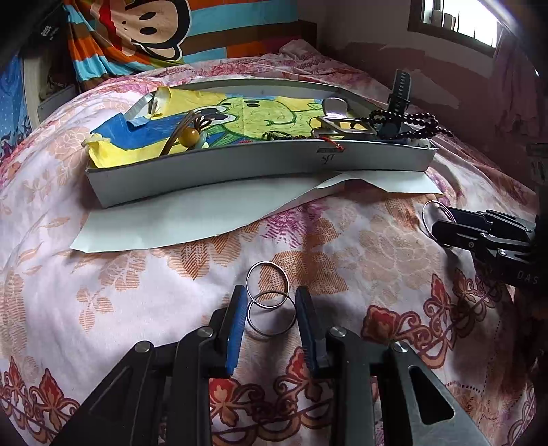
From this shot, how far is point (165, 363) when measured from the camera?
6.2cm

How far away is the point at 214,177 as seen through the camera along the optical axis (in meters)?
0.14

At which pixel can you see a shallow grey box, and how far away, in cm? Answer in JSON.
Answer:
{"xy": [260, 164], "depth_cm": 14.1}

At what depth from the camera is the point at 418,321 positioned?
8.8 cm

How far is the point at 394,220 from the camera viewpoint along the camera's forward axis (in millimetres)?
139

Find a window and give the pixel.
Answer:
[459, 20]

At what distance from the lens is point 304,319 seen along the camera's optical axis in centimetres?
9.1

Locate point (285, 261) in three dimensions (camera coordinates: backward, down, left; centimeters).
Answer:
(-14.0, 1.5, -1.0)

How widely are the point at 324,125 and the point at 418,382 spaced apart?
19.4cm

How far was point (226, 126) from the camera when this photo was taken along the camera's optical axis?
0.21m

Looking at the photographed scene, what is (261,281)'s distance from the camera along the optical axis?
0.427ft

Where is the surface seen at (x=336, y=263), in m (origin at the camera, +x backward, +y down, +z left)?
(-0.128, 0.015, -0.041)

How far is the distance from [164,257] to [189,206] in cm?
3.9

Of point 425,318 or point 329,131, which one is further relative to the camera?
point 329,131

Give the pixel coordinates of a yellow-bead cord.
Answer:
(190, 137)

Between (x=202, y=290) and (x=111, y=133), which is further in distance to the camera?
(x=111, y=133)

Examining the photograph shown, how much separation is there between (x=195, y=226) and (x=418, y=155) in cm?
22.0

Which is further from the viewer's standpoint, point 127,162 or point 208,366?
point 127,162

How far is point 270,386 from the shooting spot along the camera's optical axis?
3.66 inches

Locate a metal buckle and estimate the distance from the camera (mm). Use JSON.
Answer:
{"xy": [346, 125], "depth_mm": 179}

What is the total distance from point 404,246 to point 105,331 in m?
0.19
